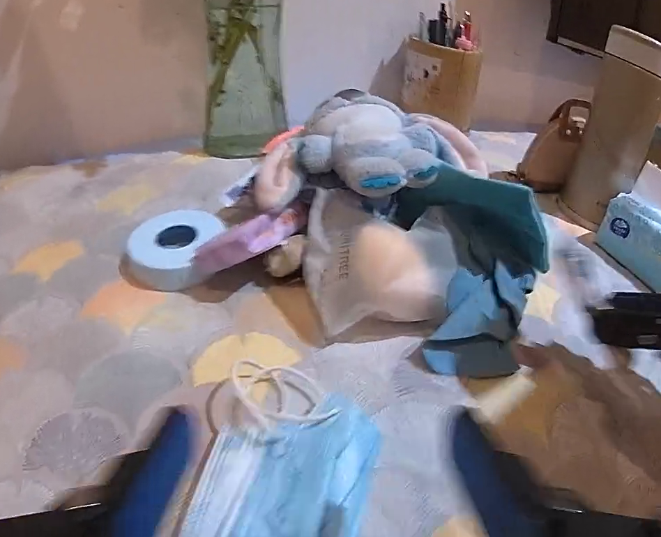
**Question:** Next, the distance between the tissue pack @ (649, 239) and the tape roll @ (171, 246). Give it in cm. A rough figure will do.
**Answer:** That's roughly 36 centimetres.

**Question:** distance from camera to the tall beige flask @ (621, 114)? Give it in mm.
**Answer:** It's 294 millimetres away.

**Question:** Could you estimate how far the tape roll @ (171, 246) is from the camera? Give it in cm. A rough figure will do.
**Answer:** It's 26 centimetres away.

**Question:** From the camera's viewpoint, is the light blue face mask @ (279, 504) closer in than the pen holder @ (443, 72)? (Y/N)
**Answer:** Y

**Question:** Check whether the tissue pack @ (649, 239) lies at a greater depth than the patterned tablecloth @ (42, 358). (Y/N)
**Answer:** Y

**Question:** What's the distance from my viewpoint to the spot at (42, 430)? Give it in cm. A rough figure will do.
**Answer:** It's roughly 16 centimetres from the lens.

